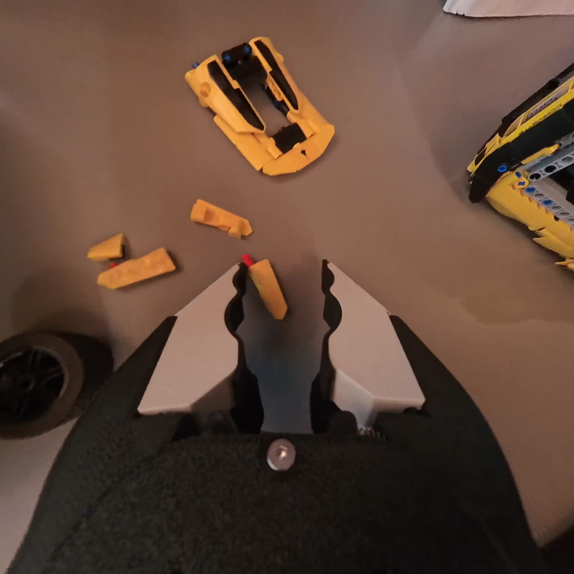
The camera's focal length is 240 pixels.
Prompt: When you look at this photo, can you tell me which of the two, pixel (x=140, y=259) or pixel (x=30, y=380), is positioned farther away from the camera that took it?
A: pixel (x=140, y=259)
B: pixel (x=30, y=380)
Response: A

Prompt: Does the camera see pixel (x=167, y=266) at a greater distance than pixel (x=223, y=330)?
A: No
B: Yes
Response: B

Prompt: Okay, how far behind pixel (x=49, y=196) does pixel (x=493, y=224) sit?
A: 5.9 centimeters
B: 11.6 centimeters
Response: A

